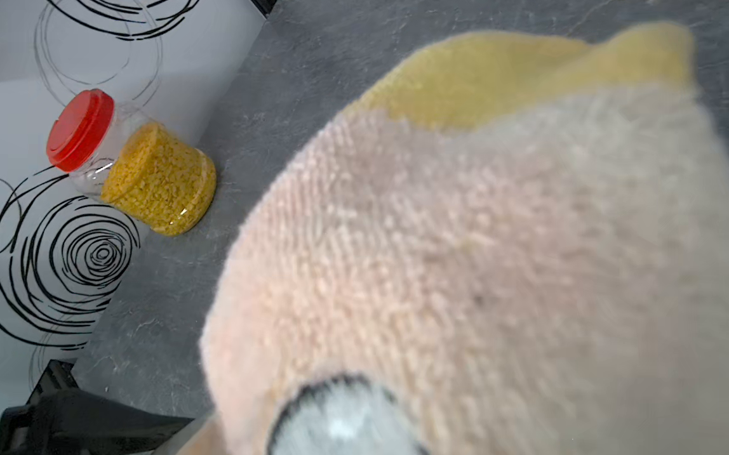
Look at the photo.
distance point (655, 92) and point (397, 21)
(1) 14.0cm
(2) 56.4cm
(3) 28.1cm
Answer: (2)
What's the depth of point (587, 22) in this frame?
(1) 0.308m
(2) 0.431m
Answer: (2)
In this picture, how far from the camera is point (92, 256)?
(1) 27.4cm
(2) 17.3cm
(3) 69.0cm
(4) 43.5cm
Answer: (3)
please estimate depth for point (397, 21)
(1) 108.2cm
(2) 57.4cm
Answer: (2)
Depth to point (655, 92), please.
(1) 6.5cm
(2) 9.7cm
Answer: (1)
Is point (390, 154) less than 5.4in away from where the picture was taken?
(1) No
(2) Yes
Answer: (2)
